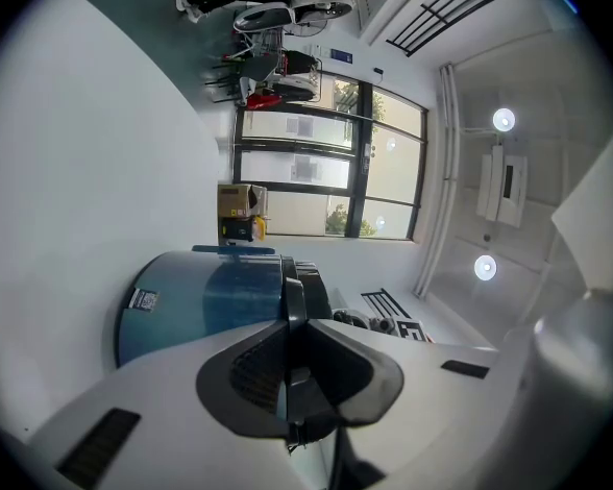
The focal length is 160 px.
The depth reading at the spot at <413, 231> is 3.96 m.
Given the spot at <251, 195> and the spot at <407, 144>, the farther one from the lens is the spot at <407, 144>.
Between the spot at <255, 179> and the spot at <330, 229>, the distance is 1.95 m.
